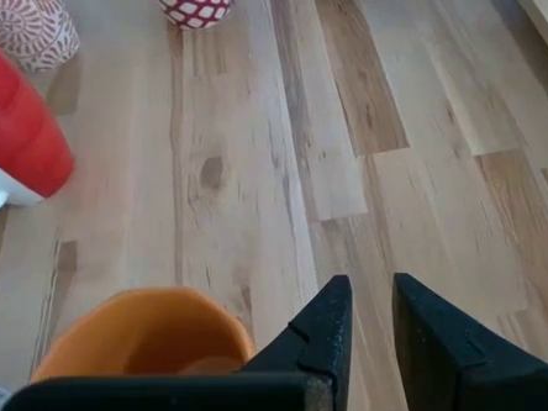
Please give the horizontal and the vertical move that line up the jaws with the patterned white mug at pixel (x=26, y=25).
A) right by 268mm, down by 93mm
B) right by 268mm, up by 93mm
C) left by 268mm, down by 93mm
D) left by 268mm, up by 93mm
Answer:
D)
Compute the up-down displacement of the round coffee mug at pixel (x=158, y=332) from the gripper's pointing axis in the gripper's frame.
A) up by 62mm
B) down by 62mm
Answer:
B)
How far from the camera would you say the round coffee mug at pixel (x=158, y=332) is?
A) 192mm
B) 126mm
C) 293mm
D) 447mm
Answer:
A)
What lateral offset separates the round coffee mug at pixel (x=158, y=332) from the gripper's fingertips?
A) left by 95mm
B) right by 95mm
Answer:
A)
